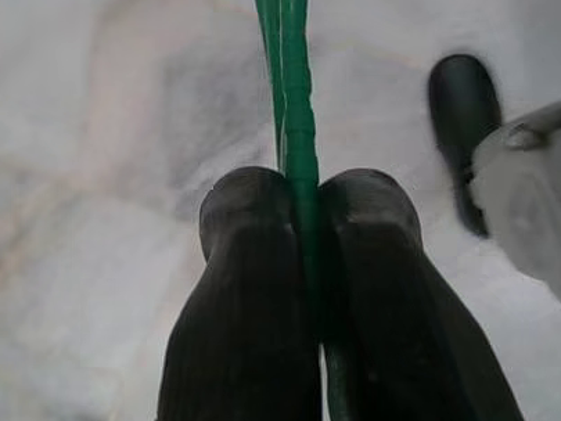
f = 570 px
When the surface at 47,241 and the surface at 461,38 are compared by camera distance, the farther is the surface at 47,241.
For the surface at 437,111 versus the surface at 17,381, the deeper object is the surface at 17,381.
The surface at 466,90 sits 21 in from the camera.
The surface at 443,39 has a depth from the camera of 22 in.
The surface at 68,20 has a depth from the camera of 24 in.
